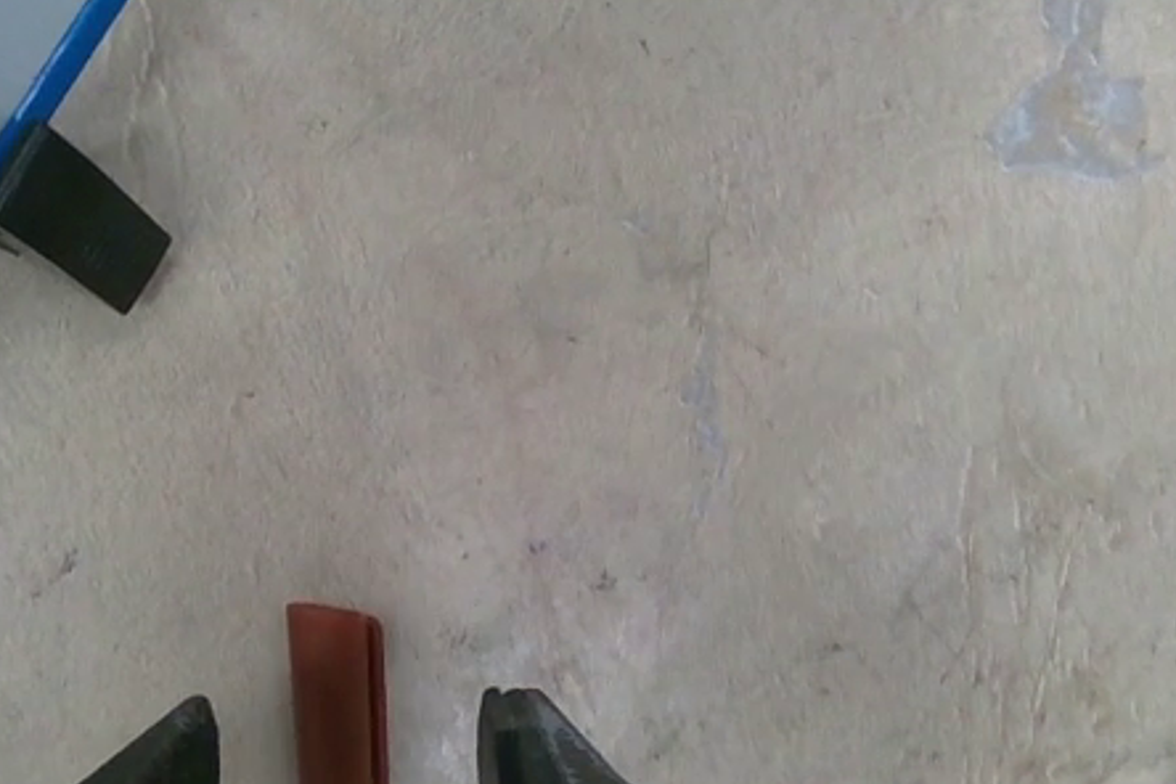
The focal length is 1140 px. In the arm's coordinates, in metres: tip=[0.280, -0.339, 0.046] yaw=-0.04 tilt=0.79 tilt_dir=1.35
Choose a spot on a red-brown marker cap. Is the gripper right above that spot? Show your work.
Red-brown marker cap: pixel (337, 655)
Where the gripper would land: (344, 671)
Gap right in the image ~ 0.000 m
Gap up in the image ~ 0.003 m
Image right, in the arm's axes = (cos(yaw), sin(yaw)) = (cos(-0.04), sin(-0.04)) = (0.999, -0.040)
Image up, in the arm's axes = (-sin(yaw), cos(yaw)) = (0.040, 0.999)
Move = gap right * image right + gap up * image up = 0.000 * (0.999, -0.040) + 0.003 * (0.040, 0.999) = (0.000, 0.003) m
Goal = tip + move = (0.280, -0.339) + (0.000, 0.003) = (0.280, -0.336) m
Length of the move = sqrt(0.000**2 + 0.003**2) = 0.003 m
Lined up (within 0.02 m)? 0.003 < 0.02, so yes
